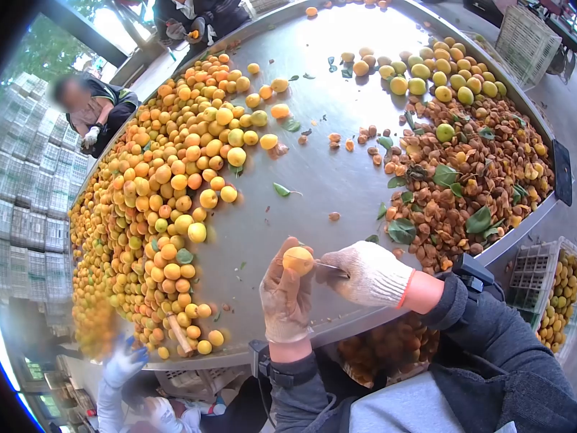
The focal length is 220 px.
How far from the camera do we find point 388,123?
1.413 ft

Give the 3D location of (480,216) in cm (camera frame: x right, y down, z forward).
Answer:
(34.9, -0.1, 29.3)

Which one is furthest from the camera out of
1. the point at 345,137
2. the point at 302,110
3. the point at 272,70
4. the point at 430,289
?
the point at 272,70

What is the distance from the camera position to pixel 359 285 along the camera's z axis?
247 mm

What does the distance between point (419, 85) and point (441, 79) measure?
0.074m

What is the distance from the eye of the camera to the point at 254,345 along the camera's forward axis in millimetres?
318

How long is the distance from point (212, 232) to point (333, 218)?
293mm

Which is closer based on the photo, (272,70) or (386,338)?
(386,338)

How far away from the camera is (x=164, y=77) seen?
2025 mm

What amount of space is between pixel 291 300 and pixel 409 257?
241 mm

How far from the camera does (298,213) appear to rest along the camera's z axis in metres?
0.458

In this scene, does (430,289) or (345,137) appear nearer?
(430,289)

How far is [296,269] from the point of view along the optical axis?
26.3cm

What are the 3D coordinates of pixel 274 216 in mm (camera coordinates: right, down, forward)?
(-29, 0, 474)

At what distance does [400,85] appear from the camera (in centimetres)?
39.7

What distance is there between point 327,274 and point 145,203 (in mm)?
524

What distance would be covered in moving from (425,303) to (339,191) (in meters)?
0.276

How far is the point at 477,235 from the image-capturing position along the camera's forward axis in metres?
0.297

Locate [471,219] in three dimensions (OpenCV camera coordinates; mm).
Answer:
(330, 4, 303)

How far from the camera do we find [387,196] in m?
0.397

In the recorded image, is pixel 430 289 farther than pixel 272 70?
No

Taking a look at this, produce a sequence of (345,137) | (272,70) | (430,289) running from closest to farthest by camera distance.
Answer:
1. (430,289)
2. (345,137)
3. (272,70)

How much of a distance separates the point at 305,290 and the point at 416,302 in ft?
0.523
